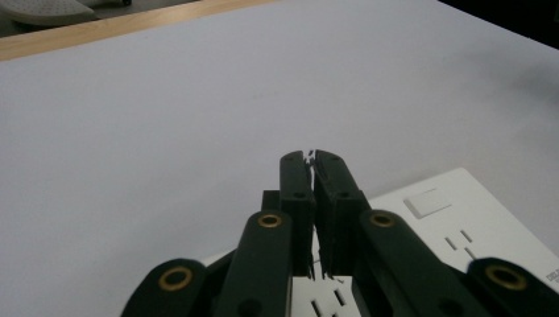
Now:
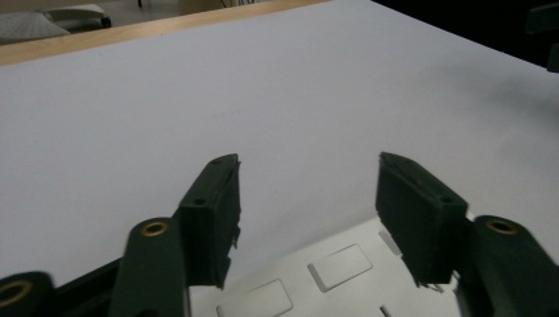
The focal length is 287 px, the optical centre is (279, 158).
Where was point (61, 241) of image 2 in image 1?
[133, 199]
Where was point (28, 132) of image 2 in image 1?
[93, 108]
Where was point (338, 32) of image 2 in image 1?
[364, 17]
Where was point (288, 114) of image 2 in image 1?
[318, 97]
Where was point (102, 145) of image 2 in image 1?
[156, 121]
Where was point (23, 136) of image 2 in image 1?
[89, 112]
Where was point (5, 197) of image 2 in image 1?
[85, 163]
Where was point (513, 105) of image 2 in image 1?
[534, 93]
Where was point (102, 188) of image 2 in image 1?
[161, 158]
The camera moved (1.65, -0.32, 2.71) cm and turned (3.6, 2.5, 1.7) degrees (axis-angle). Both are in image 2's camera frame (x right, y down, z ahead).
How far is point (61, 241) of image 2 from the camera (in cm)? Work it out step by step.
Match in image 1: (133, 199)
Lens distortion: small
Corrected for the turn = (133, 199) rotated by (-3.6, -2.5, -1.7) degrees = (117, 223)
Parallax in x = 117 - 61 = 56 px
Pixels from centre = 117 - 279 = -162 px
Depth = (focal length · move right - pixels from centre · move ahead) / parallax = (287 · 1.65 - (-162) · 2.71) / 56 = (473.55 - (-439.02)) / 56 = 912.57 / 56 = 16.3 cm
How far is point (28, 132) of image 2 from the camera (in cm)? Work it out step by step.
Match in image 1: (93, 108)
Lens distortion: small
Corrected for the turn = (93, 108) rotated by (-3.6, -2.5, -1.7) degrees = (75, 131)
Parallax in x = 75 - 28 = 47 px
Pixels from centre = 75 - 279 = -204 px
Depth = (focal length · move right - pixels from centre · move ahead) / parallax = (287 · 1.65 - (-204) · 2.71) / 47 = (473.55 - (-552.84)) / 47 = 1026.39 / 47 = 21.8 cm
